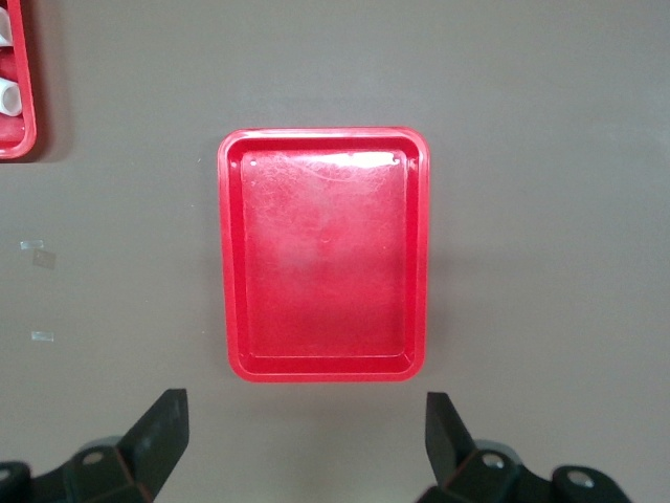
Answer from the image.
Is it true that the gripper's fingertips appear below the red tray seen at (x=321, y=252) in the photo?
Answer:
Yes
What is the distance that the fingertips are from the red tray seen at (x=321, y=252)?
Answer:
About 390 mm
